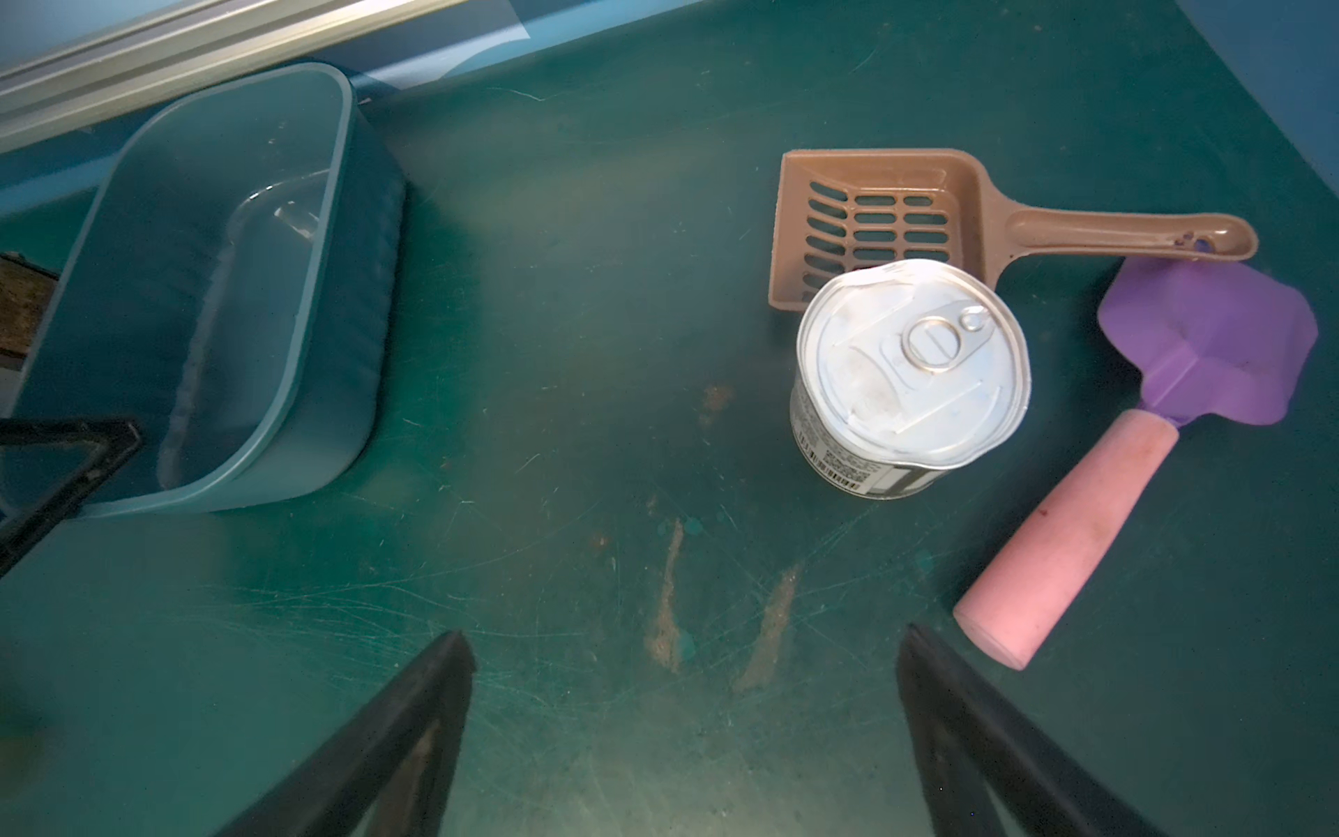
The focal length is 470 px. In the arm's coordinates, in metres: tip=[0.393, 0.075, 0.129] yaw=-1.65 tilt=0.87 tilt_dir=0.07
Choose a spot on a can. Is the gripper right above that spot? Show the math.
Can: pixel (913, 379)
Spot straight below the gripper: (718, 637)
Offset right in the picture ≈ 0.078 m
Offset up in the picture ≈ 0.081 m
Picture right, in the arm's axes = (cos(yaw), sin(yaw)) = (cos(-1.65), sin(-1.65)) = (-0.079, -0.997)
Picture up, in the arm's axes = (-sin(yaw), cos(yaw)) = (0.997, -0.079)
Move = offset right × picture right + offset up × picture up = 0.078 × (-0.079, -0.997) + 0.081 × (0.997, -0.079) = (0.075, -0.084) m
Goal = tip + move = (0.393, 0.075) + (0.075, -0.084) = (0.468, -0.009) m
Distance to move = √(0.075² + (-0.084)²) = 0.113 m
Lined up (within 0.02 m)? 0.113 ≥ 0.02, so no
